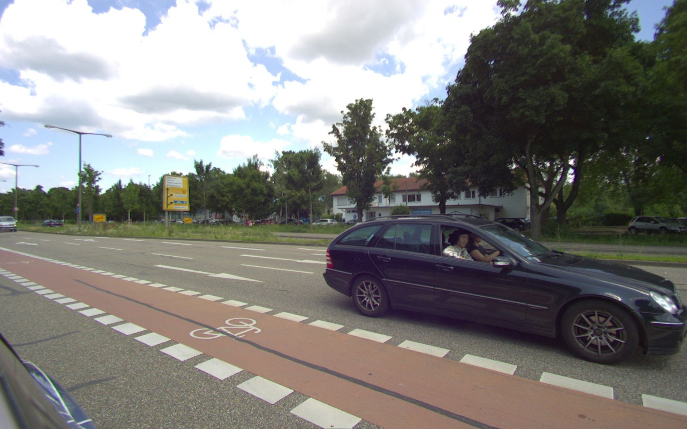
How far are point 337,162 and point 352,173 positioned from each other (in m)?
2.39

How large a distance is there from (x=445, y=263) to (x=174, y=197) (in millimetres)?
45247

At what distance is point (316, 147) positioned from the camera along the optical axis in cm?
3468

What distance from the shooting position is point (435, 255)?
5.08m

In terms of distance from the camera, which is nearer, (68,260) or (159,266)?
(159,266)

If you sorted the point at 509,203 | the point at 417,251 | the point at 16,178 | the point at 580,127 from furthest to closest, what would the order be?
1. the point at 16,178
2. the point at 509,203
3. the point at 580,127
4. the point at 417,251

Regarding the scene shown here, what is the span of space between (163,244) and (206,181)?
28992 millimetres

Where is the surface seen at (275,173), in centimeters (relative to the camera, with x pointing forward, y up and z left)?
(6729, 735, 1184)

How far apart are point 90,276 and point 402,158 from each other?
107 ft

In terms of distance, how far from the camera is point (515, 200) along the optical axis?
4975 cm

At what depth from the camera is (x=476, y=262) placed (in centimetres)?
430

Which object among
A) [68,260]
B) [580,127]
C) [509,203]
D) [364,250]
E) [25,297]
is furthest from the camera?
[509,203]

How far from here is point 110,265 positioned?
11.6 meters

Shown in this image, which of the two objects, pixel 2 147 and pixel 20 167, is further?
pixel 20 167

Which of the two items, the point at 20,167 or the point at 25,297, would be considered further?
the point at 20,167

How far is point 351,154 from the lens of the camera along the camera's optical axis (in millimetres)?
39859

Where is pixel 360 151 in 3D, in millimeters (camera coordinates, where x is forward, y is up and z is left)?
(40885, 6898, -2593)

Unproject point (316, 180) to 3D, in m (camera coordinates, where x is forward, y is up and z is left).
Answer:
(34.96, 3.15, 2.09)

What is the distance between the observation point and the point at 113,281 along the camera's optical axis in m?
8.49

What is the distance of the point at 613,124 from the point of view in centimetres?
1877

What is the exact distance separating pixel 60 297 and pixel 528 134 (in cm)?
2143

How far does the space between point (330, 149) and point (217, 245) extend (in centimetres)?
2451

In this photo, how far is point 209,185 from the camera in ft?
160
